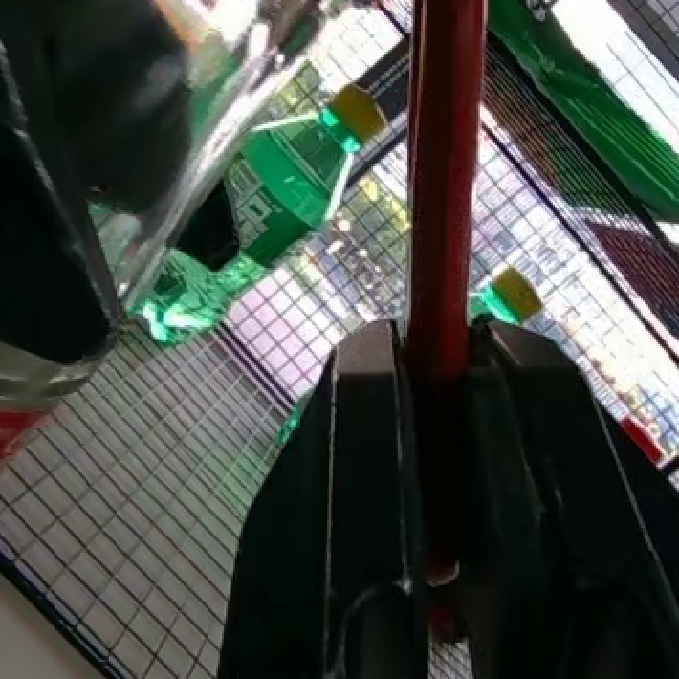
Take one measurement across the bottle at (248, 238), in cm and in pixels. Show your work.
Physical span ≈ 15.1 cm
Edges: (177, 343), (352, 85)
Apparent span = √((352 - 177)² + (343 - 85)²) = 312 px
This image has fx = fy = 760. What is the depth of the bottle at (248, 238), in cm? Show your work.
Depth = focal length · physical span / apparent span = 760 · 15.1 / 312 = 36.8 cm
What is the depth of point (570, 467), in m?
0.07
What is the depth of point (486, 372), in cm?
8.1
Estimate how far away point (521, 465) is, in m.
0.07
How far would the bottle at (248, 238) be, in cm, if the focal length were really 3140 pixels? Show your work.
Depth = focal length · physical span / apparent span = 3140 · 15.1 / 312 = 152.0 cm
